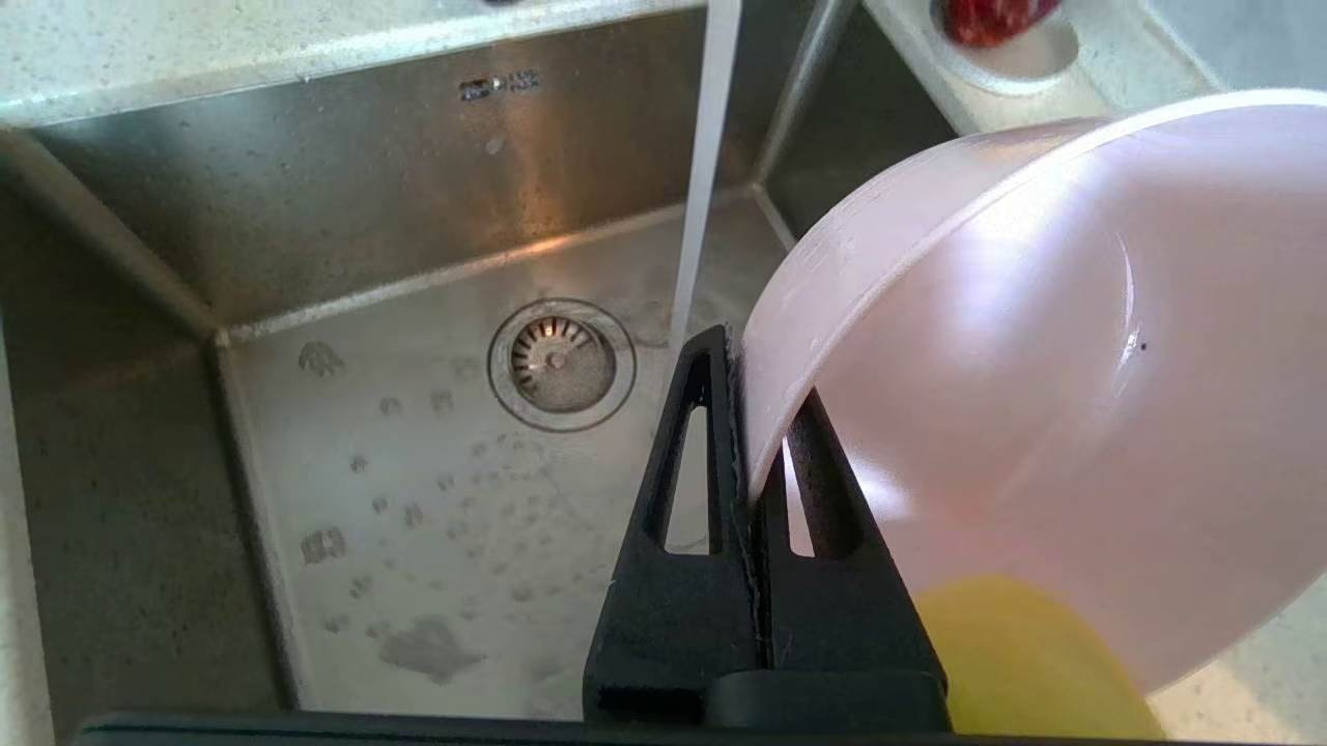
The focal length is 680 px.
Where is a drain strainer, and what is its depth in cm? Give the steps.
Pixel: (560, 350)
Edges: (488, 364), (634, 364)
Size in the image = 634 - 488 = 146 px
True size ≈ 11.4 cm
Distance from the camera = focal length * true size / size in the image = 680 * 11.4 / 146 = 53.1 cm
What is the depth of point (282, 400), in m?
0.49
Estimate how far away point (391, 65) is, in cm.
36.5
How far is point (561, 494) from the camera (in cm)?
49.5
